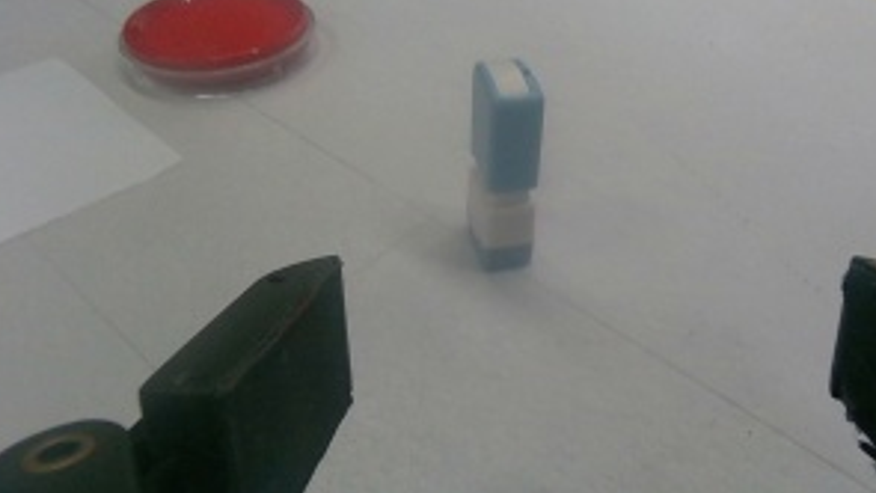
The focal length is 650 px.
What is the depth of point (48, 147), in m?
0.238
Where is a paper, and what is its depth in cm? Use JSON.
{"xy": [25, 147], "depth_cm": 23.7}
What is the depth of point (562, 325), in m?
0.190
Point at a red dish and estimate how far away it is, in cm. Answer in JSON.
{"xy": [212, 34], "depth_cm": 27.6}
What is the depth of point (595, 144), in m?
0.255
